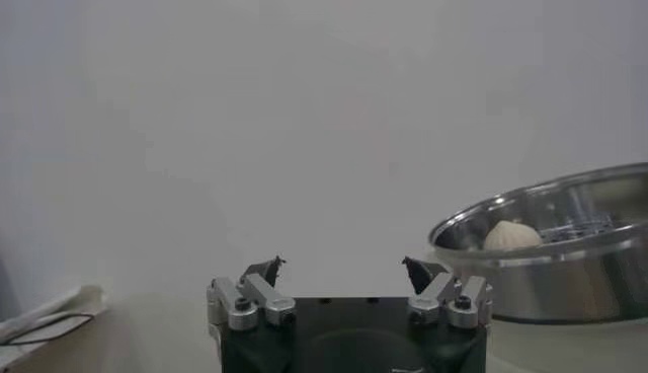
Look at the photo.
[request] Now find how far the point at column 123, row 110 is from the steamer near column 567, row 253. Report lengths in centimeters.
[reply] 79
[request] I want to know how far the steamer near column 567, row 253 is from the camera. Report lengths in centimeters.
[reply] 28
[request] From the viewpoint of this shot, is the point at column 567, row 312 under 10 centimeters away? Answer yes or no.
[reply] No
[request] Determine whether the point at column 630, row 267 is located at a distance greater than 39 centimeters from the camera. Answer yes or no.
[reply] No
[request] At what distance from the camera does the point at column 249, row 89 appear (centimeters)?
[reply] 69
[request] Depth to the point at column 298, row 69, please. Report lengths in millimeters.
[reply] 692
